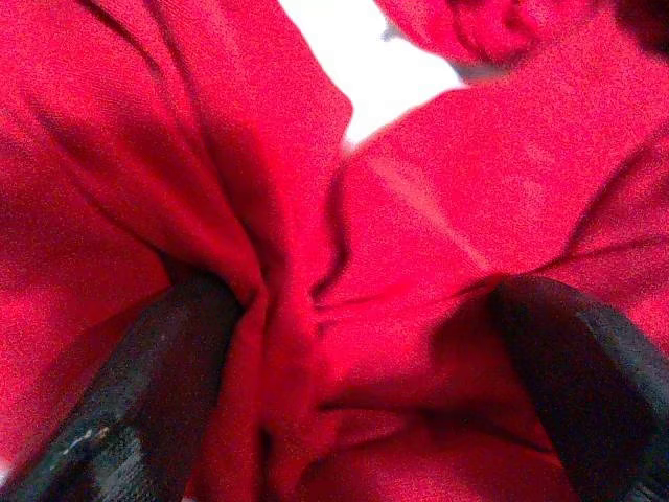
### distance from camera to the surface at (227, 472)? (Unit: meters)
Around 0.081 m.

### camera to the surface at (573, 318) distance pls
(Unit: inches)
The surface at (573, 318) sits about 3.0 in away.

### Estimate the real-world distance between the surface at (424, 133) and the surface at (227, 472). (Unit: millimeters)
83 mm

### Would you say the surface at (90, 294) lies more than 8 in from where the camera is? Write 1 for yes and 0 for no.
0

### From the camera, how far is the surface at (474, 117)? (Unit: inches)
It's 4.0 in away.

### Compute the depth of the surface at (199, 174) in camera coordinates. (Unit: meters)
About 0.084 m from the camera.

